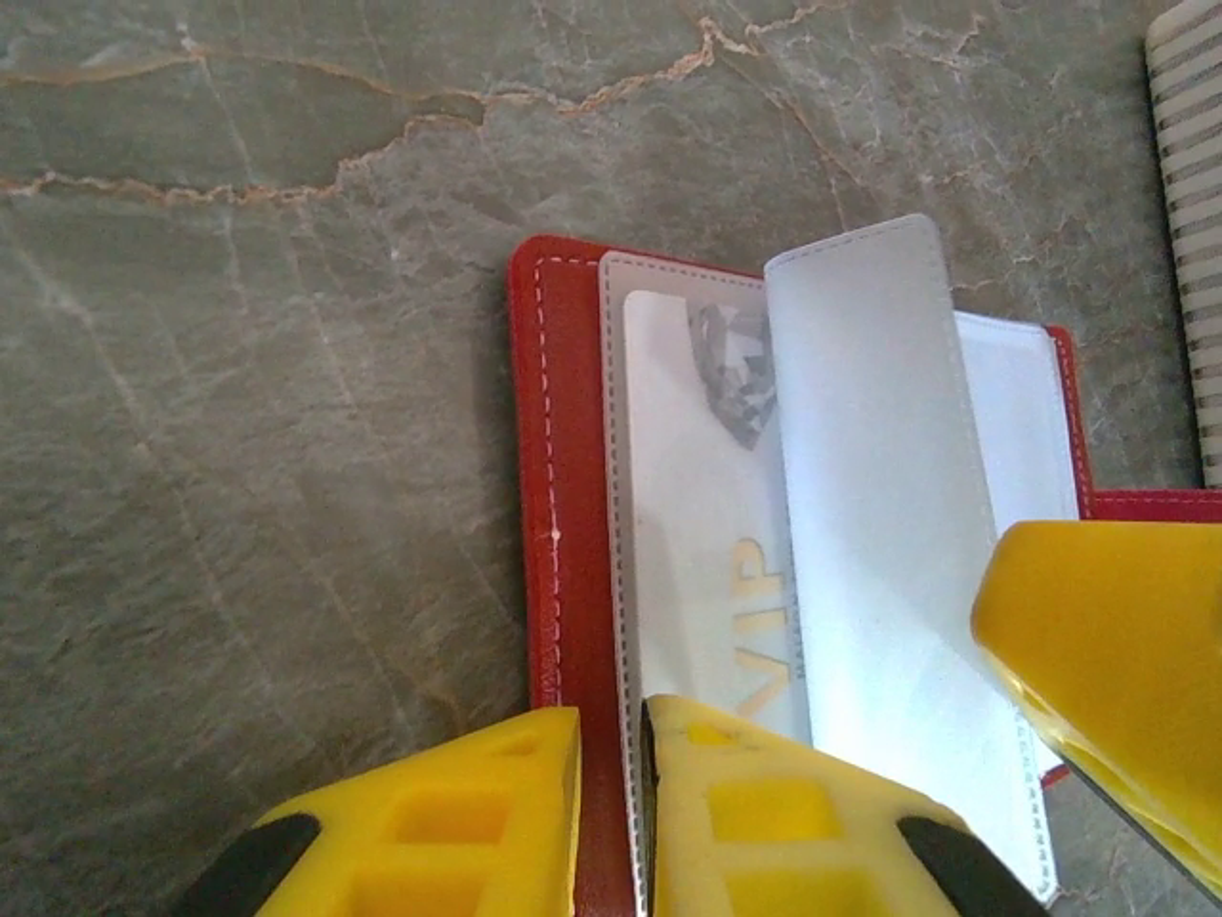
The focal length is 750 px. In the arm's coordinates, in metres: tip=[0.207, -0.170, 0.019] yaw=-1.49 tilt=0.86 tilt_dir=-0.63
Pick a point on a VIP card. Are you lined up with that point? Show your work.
VIP card: at (716, 554)
Where the gripper would land if lowered straight down: (601, 735)
Gap right in the image ≈ 0.020 m
Gap up in the image ≈ 0.023 m
Image right, in the arm's axes = (cos(yaw), sin(yaw)) = (cos(-1.49), sin(-1.49)) = (0.081, -0.997)
Image up, in the arm's axes = (-sin(yaw), cos(yaw)) = (0.997, 0.081)
Move = gap right × image right + gap up × image up = 0.020 × (0.081, -0.997) + 0.023 × (0.997, 0.081) = (0.025, -0.018) m
Goal = tip + move = (0.207, -0.170) + (0.025, -0.018) = (0.232, -0.188) m
Distance to move = √(0.025² + (-0.018)²) = 0.031 m
Lined up (within 0.02 m)? 0.031 ≥ 0.02, so no
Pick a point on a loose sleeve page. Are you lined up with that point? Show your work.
Loose sleeve page: at (888, 535)
Where the gripper would land if lowered straight down: (601, 735)
Gap right in the image ≈ 0.041 m
Gap up in the image ≈ 0.026 m
Image right, in the arm's axes = (cos(yaw), sin(yaw)) = (cos(-1.49), sin(-1.49)) = (0.081, -0.997)
Image up, in the arm's axes = (-sin(yaw), cos(yaw)) = (0.997, 0.081)
Move = gap right × image right + gap up × image up = 0.041 × (0.081, -0.997) + 0.026 × (0.997, 0.081) = (0.029, -0.039) m
Goal = tip + move = (0.207, -0.170) + (0.029, -0.039) = (0.236, -0.209) m
Distance to move = √(0.029² + (-0.039)²) = 0.049 m
Lined up (within 0.02 m)? 0.049 ≥ 0.02, so no
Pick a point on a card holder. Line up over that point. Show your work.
Card holder: at (541, 478)
Where the gripper would land if lowered straight down: (601, 735)
Gap right in the image ≈ -0.008 m
Gap up in the image ≈ 0.033 m
Image right, in the arm's axes = (cos(yaw), sin(yaw)) = (cos(-1.49), sin(-1.49)) = (0.081, -0.997)
Image up, in the arm's axes = (-sin(yaw), cos(yaw)) = (0.997, 0.081)
Move = gap right × image right + gap up × image up = -0.008 × (0.081, -0.997) + 0.033 × (0.997, 0.081) = (0.032, 0.011) m
Goal = tip + move = (0.207, -0.170) + (0.032, 0.011) = (0.239, -0.159) m
Distance to move = √(0.032² + 0.011²) = 0.034 m
Lined up before moving (within 0.02 m)? 0.034 ≥ 0.02, so no
